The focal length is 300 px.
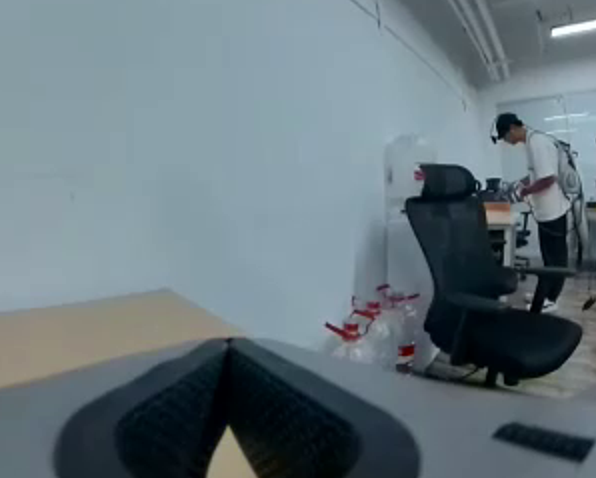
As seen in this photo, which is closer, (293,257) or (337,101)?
(293,257)

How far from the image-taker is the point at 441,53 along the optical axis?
2.678 m

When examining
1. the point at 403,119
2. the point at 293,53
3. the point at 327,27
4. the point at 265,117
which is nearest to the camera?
the point at 265,117

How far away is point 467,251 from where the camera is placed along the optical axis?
130.8 centimetres

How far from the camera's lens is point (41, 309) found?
468mm

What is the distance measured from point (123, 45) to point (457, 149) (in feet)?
10.344

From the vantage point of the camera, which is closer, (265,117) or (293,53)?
(265,117)

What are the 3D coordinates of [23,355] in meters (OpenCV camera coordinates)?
(-0.379, 0.186, 0.313)

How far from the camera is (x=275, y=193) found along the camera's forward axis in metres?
0.993

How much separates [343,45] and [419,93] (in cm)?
104.1

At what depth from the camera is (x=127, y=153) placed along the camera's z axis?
60.6cm

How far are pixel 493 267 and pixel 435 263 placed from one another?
37.2 cm

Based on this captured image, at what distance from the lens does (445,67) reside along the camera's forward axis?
2.758 m

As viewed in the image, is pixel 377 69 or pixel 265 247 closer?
pixel 265 247

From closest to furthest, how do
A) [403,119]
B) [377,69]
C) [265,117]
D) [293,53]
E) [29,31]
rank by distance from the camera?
[29,31], [265,117], [293,53], [377,69], [403,119]

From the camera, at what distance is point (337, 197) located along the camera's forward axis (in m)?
1.281

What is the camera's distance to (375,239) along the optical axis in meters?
1.571

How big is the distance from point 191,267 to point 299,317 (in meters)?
0.519

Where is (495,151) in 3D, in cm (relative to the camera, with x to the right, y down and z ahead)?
(299.4, -120.6, 420.6)

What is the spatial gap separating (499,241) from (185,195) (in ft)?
7.734

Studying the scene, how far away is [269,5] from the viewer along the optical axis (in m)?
0.912

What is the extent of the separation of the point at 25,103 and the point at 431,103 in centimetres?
263.3

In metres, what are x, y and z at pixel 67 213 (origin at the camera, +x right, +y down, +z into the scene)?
(-0.486, -0.044, 0.518)
